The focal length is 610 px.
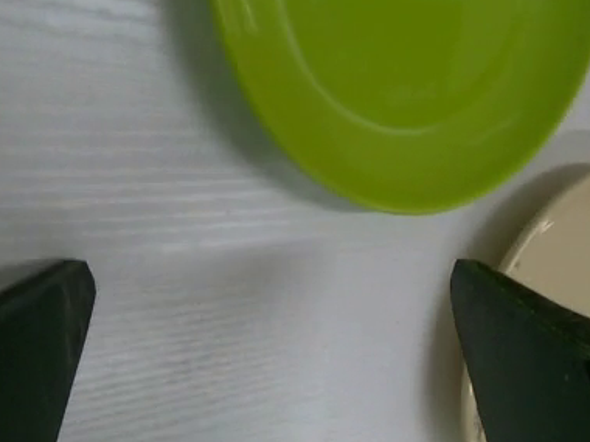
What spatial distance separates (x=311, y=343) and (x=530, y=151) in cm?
9.7

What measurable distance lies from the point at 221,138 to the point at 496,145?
9.5cm

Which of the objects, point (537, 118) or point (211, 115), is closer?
point (211, 115)

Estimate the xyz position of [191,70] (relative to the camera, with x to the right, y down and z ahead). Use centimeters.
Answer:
(-2.6, -3.8, 15.2)

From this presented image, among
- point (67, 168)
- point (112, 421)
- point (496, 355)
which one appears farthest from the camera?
point (112, 421)

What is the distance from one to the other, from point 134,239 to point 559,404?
105 millimetres

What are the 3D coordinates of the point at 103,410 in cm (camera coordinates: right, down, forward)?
(-5.1, 5.1, 16.3)

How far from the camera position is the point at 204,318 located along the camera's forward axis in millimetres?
172

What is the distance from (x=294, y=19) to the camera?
0.158 meters

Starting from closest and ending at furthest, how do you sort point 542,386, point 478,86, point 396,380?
point 542,386
point 478,86
point 396,380

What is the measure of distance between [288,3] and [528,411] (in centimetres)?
11.1

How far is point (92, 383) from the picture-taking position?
0.159m

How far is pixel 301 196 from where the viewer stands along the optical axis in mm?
178

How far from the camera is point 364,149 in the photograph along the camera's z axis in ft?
0.586

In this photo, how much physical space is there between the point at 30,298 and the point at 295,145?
7.6 cm

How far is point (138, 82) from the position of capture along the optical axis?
146mm

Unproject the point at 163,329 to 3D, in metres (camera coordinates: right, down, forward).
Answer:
(-0.036, 0.030, 0.166)

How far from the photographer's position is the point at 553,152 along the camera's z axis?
23.3 centimetres

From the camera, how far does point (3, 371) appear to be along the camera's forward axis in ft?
0.350

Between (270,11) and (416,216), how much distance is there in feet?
0.248

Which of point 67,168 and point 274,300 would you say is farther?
point 274,300

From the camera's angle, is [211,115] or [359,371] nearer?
[211,115]

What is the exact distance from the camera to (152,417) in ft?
0.561
